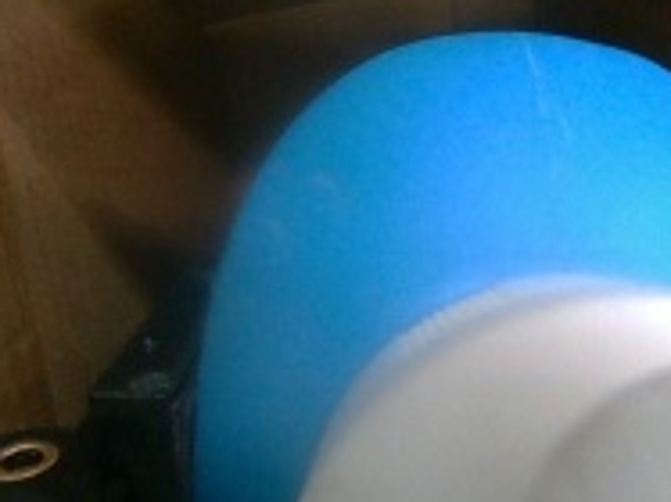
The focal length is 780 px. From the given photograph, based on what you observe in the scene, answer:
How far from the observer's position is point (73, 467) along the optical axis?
0.08 m

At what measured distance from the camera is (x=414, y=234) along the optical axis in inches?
3.02

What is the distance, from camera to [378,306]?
0.08 meters

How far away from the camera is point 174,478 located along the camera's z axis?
0.279ft

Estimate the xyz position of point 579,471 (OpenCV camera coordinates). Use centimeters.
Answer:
(1.8, 1.6, 5.5)

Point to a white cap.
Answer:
[514, 432]

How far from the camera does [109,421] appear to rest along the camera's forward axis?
0.09 metres

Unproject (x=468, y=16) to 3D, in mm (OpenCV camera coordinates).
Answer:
(38, -67, 221)

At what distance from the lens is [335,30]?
22.7 centimetres

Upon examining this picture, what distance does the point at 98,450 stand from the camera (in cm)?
8.3

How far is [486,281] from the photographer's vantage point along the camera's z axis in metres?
0.07
